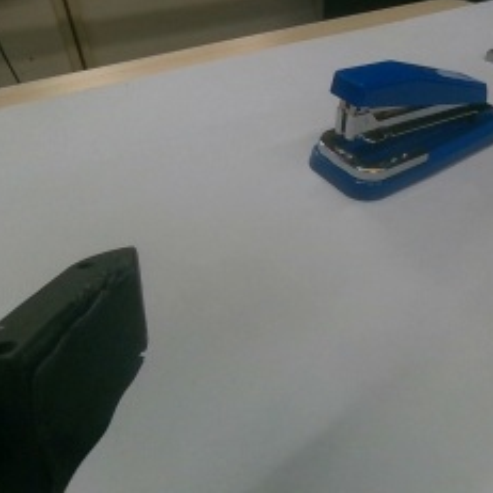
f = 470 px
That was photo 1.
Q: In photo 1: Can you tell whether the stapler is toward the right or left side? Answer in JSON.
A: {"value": "right"}
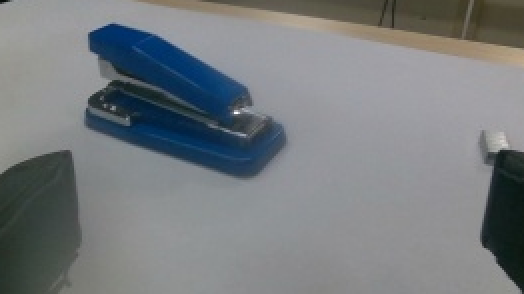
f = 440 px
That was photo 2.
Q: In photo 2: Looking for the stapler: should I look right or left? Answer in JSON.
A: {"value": "left"}
